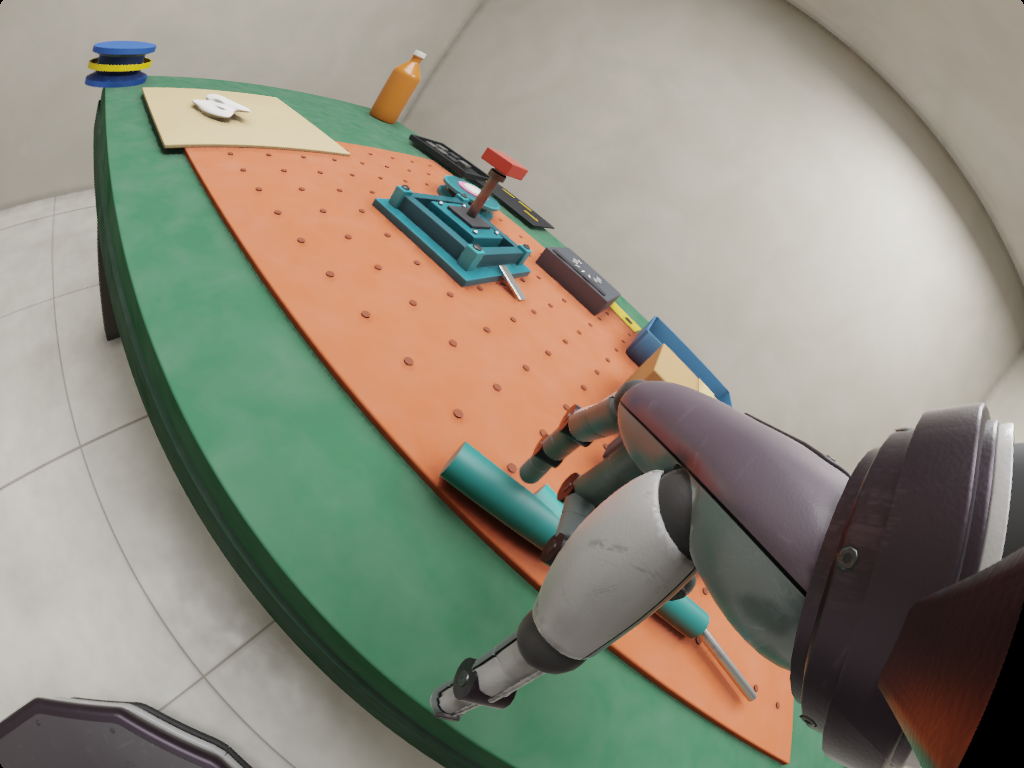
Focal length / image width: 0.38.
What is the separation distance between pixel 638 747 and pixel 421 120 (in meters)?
2.877

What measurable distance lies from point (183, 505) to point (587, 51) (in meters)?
2.580

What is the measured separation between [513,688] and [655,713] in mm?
198

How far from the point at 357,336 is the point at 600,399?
0.275 meters

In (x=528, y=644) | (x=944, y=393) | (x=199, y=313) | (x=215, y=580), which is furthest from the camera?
(x=944, y=393)

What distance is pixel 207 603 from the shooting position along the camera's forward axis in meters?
0.523

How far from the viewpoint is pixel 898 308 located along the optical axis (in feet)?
4.058

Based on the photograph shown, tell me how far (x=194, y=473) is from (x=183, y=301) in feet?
0.392

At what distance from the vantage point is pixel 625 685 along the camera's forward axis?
7.76 inches

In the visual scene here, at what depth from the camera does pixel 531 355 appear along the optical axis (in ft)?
1.335

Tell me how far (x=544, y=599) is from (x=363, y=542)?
13.2cm

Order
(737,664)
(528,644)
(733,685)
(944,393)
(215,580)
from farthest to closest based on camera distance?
(944,393) → (215,580) → (737,664) → (733,685) → (528,644)

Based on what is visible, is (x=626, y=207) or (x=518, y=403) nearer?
(x=518, y=403)

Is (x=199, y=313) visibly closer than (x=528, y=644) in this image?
No

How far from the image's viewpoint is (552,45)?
1.595 meters

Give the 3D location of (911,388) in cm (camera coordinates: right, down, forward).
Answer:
(219.1, 2.5, 128.9)

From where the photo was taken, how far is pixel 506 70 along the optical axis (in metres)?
1.762

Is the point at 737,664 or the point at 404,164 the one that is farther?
the point at 404,164

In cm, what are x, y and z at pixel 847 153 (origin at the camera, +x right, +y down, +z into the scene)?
(166.2, -114.2, 113.3)

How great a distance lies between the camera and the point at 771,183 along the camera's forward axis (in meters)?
1.402

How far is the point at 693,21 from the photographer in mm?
1217

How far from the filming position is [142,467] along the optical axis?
23.14 inches

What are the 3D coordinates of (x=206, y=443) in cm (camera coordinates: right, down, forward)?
(-16.3, 3.2, 15.8)
